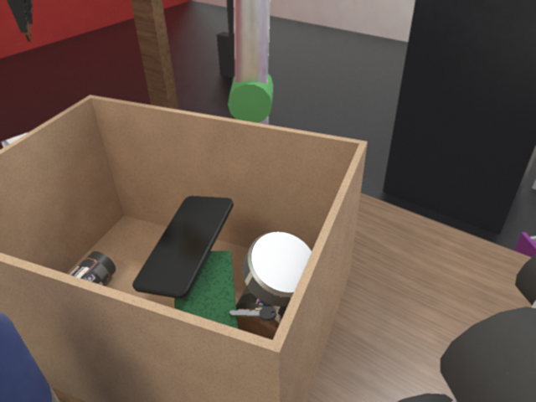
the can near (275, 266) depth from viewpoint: 505 millimeters
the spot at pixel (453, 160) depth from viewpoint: 1719 millimeters
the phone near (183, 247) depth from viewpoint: 511 millimeters
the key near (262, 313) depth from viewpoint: 475 millimeters
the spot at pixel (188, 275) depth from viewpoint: 478 millimeters
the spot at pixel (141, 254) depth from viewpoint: 690 millimeters
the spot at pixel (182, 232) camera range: 530 millimeters
